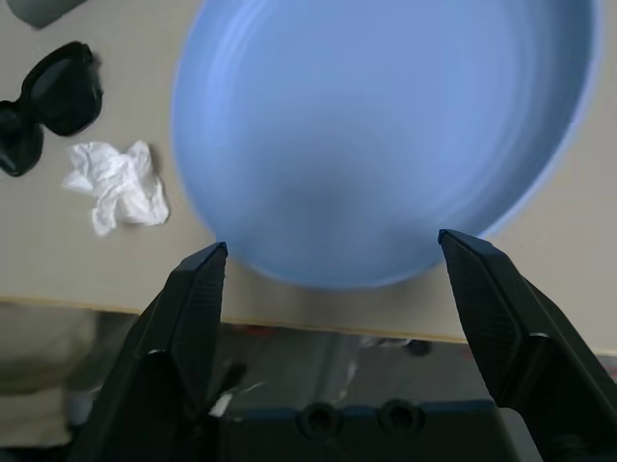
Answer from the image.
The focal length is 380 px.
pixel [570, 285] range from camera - 16 cm
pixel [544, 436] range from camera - 8 cm
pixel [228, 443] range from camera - 6 cm
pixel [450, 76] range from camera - 19 cm
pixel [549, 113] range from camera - 16 cm
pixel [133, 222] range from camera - 27 cm
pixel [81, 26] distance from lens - 33 cm
